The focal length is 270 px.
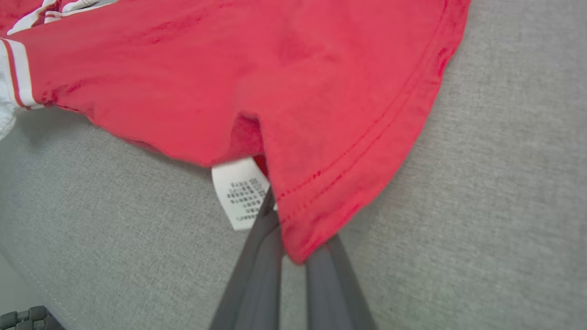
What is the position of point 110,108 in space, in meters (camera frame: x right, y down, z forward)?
(-0.138, -0.043, 0.202)

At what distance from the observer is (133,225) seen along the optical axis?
0.16 metres

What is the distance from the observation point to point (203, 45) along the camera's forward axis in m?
0.23

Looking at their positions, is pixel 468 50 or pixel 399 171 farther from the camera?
pixel 468 50

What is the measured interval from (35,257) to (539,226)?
28.7 cm

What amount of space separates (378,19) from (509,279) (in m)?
0.17

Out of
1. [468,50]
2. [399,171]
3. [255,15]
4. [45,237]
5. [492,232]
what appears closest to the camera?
[492,232]

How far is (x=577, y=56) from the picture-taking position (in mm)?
140

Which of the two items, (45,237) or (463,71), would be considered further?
(45,237)

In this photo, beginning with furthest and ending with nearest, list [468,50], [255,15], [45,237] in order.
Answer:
1. [255,15]
2. [45,237]
3. [468,50]

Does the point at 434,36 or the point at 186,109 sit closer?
the point at 434,36

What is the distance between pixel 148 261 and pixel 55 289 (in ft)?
0.23

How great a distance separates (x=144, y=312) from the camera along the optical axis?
13.8 cm

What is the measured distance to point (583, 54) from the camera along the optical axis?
140 millimetres

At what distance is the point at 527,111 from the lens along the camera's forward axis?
0.13 meters

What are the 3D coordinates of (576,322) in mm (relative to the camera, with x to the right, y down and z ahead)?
(99, 56, 89)

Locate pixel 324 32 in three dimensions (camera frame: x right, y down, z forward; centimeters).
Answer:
(2.2, -9.4, 18.9)

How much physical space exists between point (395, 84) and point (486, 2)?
0.11 meters

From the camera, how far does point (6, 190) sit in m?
0.22

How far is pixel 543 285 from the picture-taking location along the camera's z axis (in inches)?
3.79

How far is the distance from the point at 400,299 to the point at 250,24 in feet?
0.73

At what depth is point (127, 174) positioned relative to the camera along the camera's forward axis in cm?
18.5

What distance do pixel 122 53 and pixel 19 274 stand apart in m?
0.20
